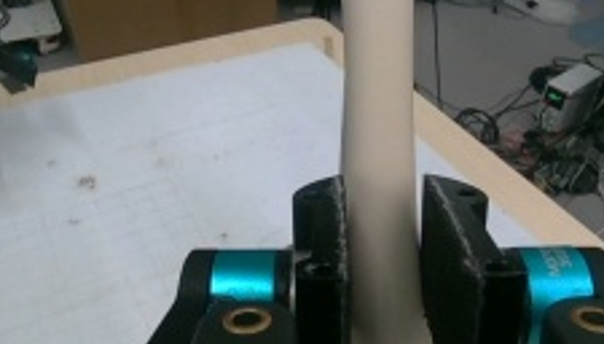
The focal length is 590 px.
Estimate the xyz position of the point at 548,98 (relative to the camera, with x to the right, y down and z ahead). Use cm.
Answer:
(73.5, -21.9, 171.9)

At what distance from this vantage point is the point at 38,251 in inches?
19.57

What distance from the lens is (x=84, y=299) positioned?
457mm

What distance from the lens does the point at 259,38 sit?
84.0cm

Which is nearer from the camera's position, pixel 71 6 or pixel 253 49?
pixel 253 49

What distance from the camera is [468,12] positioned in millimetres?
2510

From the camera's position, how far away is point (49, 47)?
6.797ft

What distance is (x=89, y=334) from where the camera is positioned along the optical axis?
430 millimetres

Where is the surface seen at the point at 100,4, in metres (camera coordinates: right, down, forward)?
(-0.666, -0.555, 1.996)

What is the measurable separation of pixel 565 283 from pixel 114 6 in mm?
2131

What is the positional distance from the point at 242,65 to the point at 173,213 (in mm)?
285

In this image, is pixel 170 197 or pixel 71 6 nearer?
pixel 170 197

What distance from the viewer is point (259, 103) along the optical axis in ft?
2.259

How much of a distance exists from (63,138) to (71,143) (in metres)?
0.016

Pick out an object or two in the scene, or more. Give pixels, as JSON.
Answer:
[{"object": "beige spatula", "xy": [374, 87]}]

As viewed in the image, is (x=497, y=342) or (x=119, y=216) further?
(x=119, y=216)

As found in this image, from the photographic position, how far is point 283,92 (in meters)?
0.708

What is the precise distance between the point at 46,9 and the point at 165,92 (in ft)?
5.534
